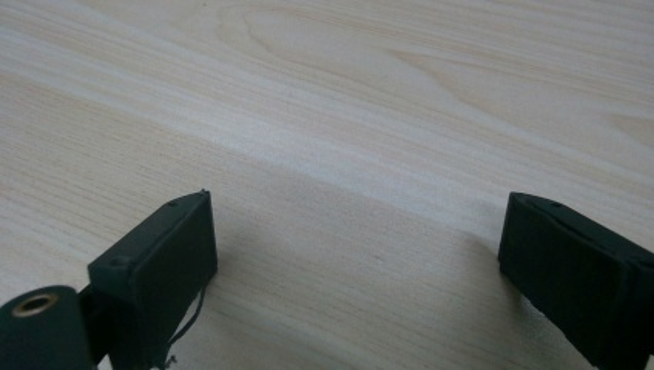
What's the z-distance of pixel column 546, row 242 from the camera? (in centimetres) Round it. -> around 7 centimeters
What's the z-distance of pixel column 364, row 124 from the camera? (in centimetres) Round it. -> around 12 centimeters
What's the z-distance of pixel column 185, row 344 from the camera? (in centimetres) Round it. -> around 9 centimeters
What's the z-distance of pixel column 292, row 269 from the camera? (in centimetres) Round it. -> around 10 centimeters
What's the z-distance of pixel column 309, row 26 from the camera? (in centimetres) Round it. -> around 15 centimeters
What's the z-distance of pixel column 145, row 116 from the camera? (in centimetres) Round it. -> around 13 centimeters
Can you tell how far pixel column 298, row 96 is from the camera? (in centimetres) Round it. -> around 13 centimeters
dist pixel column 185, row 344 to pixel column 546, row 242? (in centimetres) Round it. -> around 9 centimeters
